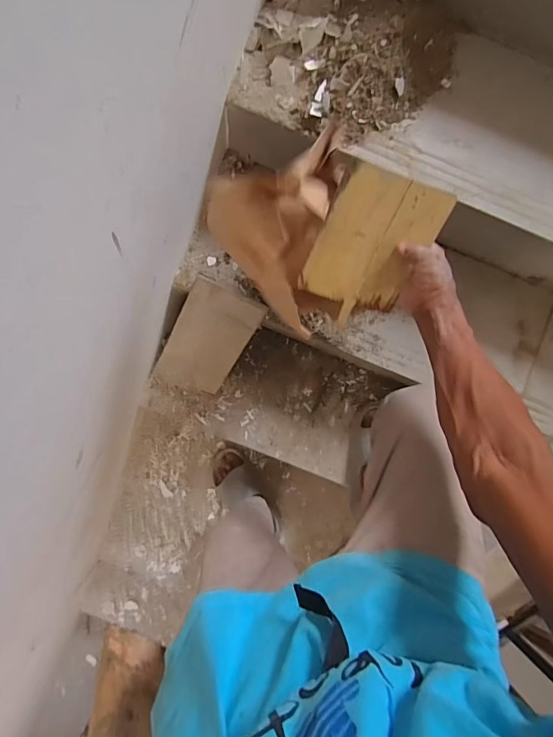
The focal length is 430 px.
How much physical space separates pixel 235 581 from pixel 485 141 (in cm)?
76.9

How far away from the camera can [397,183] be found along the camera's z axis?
51.7cm

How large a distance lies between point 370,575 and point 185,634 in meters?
0.215

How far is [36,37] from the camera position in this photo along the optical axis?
222 mm

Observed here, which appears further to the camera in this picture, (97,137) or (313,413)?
(313,413)

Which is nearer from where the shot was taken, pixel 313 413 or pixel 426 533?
pixel 426 533

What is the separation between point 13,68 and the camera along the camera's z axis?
0.215 metres

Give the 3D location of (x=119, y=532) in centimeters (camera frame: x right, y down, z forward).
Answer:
(-47.7, 49.2, 129.6)

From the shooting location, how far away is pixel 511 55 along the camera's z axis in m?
0.695

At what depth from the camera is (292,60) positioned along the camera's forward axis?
626 millimetres

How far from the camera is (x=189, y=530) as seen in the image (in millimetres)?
1337

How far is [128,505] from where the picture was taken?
128.5cm

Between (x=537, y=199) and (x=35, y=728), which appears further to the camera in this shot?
(x=35, y=728)

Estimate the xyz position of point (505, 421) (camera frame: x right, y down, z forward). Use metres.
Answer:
(0.210, 0.048, 0.405)

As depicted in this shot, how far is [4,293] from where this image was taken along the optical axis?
295mm

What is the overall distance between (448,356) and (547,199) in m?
0.434

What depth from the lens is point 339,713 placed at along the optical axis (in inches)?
10.30

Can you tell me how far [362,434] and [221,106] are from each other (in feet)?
2.453

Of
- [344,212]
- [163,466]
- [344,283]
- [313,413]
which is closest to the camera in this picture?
[344,212]

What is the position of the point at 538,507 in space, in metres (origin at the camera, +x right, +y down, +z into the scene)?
(0.186, 0.098, 0.317)

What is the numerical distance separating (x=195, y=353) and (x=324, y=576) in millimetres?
578

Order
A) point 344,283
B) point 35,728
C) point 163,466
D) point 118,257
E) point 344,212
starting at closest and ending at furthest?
point 118,257 < point 344,212 < point 344,283 < point 163,466 < point 35,728

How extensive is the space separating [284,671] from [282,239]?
48.8cm
